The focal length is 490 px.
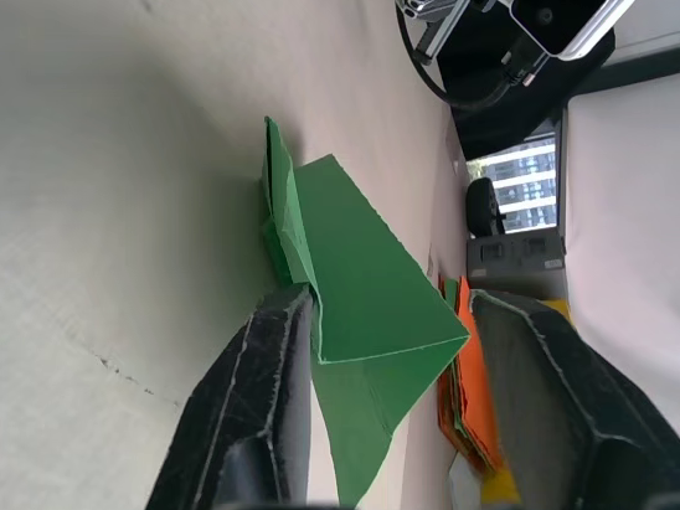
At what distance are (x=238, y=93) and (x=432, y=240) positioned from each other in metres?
0.335

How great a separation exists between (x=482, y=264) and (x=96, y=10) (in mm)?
560

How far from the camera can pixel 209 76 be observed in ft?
0.575

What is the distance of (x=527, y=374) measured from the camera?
0.076 m

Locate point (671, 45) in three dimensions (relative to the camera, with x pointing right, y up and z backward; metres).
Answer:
(0.539, 0.341, -0.746)

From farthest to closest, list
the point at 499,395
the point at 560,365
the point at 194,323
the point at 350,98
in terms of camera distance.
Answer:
the point at 350,98, the point at 194,323, the point at 499,395, the point at 560,365

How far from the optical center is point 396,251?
0.155 meters

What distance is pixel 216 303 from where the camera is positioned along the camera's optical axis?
0.528ft

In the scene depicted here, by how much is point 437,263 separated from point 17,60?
1.393ft

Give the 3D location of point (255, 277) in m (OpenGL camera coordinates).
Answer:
(-0.032, -0.008, -0.185)

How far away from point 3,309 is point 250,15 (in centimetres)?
16.1

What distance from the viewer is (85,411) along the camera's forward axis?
112mm

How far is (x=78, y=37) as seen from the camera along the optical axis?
0.125 m

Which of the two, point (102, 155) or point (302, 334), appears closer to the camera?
point (302, 334)

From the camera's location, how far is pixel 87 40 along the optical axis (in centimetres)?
12.7

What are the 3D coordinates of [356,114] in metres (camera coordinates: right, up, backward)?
(0.011, 0.092, -0.317)

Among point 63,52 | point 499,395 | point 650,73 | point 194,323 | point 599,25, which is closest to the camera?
point 499,395

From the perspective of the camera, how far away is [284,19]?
9.42 inches

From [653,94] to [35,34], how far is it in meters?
0.915

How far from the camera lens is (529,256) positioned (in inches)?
23.63

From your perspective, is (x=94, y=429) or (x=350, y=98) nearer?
(x=94, y=429)

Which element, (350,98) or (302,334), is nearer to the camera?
(302,334)
